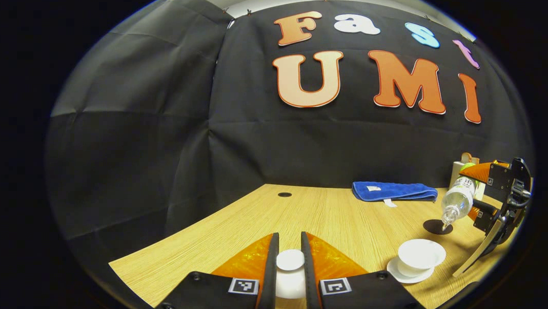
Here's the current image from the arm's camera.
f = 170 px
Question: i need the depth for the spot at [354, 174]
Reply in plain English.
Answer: Measured from the camera, the spot at [354, 174] is 64.9cm away.

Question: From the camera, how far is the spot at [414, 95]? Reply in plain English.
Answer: The image puts the spot at [414, 95] at a depth of 46.0cm.

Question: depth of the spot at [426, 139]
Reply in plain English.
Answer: Along the camera's viewing axis, the spot at [426, 139] is 47.6cm out.

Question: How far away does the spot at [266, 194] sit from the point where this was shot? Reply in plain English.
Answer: The camera sees the spot at [266, 194] at a depth of 65.2cm.

